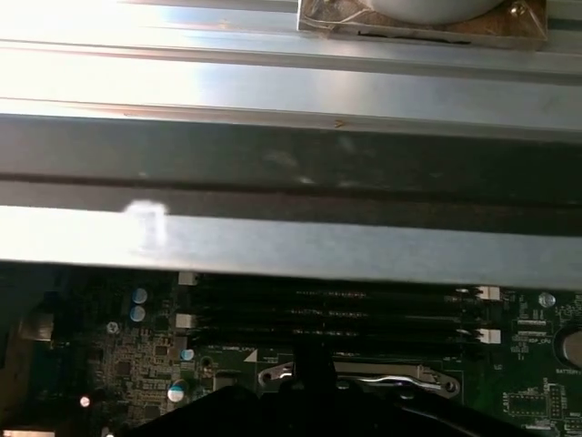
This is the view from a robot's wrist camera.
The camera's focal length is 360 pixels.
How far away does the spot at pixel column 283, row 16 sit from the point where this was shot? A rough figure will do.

0.24 m

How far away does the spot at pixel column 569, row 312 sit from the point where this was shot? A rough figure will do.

0.19 m

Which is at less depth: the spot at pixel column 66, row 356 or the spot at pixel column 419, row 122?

The spot at pixel column 66, row 356

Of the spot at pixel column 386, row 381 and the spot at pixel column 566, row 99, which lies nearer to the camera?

The spot at pixel column 386, row 381

